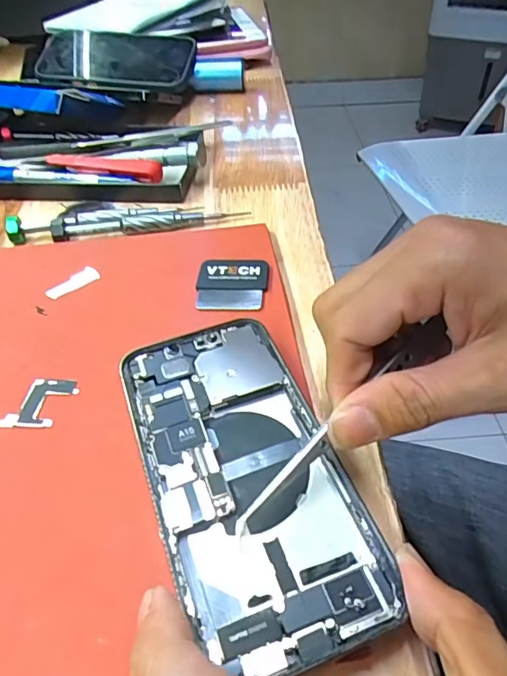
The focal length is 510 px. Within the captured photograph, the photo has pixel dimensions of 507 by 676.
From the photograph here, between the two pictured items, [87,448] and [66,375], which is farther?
[66,375]

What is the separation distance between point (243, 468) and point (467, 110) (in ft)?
6.344

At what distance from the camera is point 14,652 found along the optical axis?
0.532 feet

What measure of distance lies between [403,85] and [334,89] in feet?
0.853

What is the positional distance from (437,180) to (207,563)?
90.1 cm

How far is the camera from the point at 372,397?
0.183 m

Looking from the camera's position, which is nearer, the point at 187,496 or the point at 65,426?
the point at 187,496

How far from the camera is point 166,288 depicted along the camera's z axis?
283 mm

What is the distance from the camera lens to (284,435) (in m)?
0.214

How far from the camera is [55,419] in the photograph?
22.7 cm

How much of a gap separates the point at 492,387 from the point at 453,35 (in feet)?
5.661

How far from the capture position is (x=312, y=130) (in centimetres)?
183.5

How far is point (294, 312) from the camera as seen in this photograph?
0.282 metres

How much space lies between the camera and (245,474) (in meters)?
0.201

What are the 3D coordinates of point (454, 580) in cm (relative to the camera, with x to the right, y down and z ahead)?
(14.0, 16.8, 35.2)

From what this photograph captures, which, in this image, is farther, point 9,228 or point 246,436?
point 9,228

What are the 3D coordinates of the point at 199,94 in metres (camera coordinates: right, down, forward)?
(-0.052, -0.236, 0.491)

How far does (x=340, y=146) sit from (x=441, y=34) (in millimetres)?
449

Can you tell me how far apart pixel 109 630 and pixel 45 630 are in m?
0.021

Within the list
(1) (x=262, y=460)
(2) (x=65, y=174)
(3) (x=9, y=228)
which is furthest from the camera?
(2) (x=65, y=174)

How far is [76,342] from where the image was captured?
261 millimetres

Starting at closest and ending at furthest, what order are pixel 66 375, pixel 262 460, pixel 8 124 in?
pixel 262 460 < pixel 66 375 < pixel 8 124

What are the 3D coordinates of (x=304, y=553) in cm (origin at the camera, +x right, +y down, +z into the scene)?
(2.5, 10.6, 24.9)
